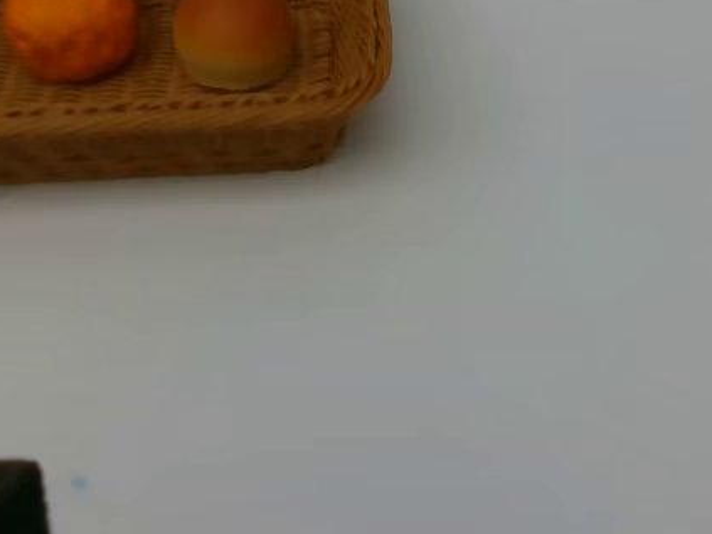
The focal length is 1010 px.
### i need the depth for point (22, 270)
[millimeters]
514

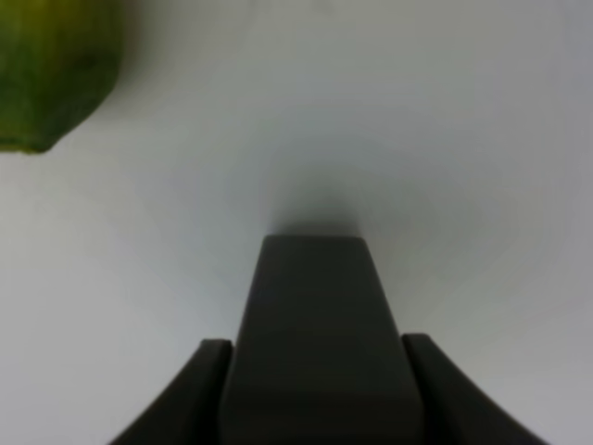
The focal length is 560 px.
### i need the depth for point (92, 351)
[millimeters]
195

